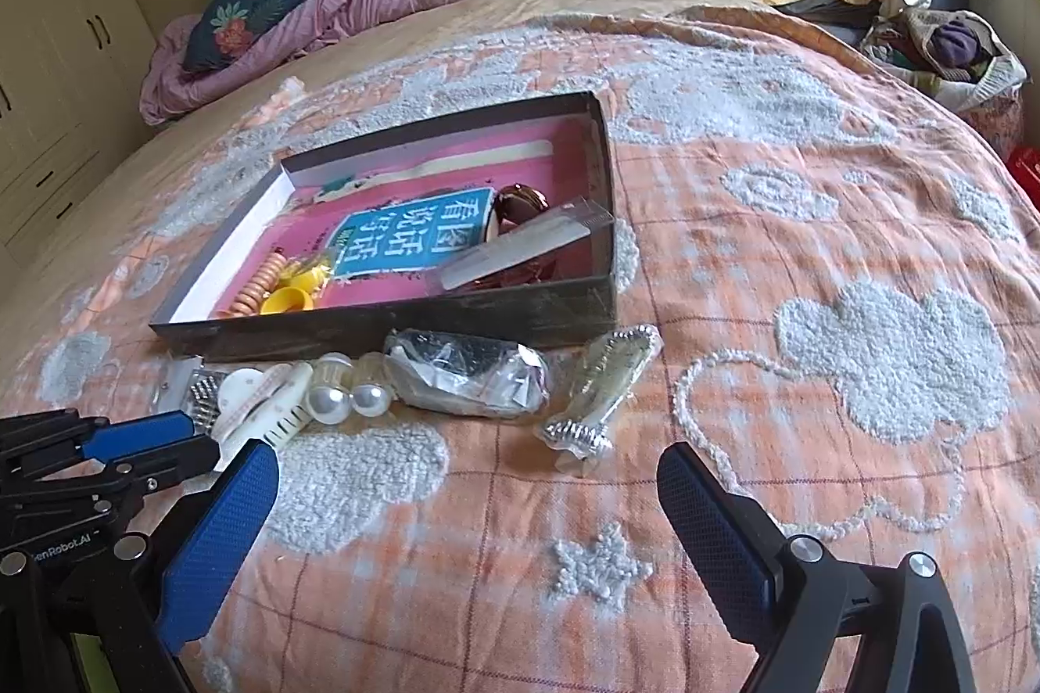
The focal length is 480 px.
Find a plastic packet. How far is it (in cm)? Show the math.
Pixel: (456, 374)
Edges: (386, 366), (547, 384)
Size in pixels = √((547 − 386)² + (384 − 366)²) = 162 px
Actual size ≈ 7.2 cm
Depth = focal length × actual size ÷ size in pixels = 480 × 7.2 ÷ 162 = 21.3 cm
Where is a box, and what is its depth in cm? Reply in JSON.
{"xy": [573, 307], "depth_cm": 20.4}
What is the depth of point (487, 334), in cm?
22.1
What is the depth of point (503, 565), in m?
0.16
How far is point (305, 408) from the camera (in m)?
0.23
